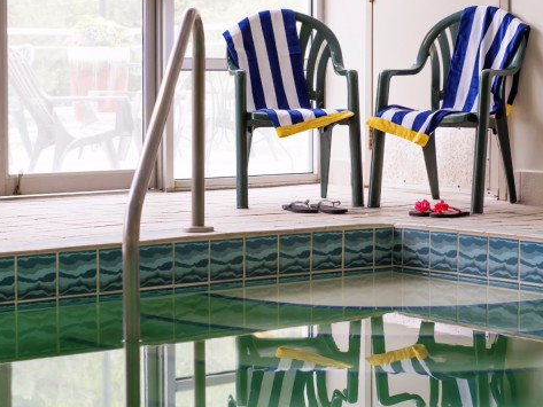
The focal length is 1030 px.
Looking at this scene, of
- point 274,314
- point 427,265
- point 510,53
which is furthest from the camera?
point 510,53

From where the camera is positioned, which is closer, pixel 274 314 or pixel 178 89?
pixel 274 314

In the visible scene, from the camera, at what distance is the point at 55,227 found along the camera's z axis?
395 cm

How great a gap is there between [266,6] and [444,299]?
311cm

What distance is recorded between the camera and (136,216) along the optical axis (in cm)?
271

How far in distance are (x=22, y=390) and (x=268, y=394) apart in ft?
1.90

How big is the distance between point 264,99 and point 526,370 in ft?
8.82

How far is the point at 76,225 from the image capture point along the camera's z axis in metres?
4.03

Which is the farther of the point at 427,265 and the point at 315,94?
the point at 315,94

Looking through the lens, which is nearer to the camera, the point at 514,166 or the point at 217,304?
the point at 217,304

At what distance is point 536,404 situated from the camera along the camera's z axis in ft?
7.48

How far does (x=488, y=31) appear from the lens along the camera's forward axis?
4.91 m

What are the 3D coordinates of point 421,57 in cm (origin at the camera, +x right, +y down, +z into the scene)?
(73, -70, 494)

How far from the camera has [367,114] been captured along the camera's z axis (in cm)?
589

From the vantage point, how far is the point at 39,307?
3.34 metres

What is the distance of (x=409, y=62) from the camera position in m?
5.55

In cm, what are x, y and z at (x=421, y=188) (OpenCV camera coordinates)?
(83, -8, 564)

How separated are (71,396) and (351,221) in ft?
6.25

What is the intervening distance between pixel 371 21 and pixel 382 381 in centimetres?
365

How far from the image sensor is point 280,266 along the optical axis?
385cm

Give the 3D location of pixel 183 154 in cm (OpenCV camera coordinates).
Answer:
(-51, -28, 588)

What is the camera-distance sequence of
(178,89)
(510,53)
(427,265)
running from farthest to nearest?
(178,89) > (510,53) > (427,265)

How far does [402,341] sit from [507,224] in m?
1.29
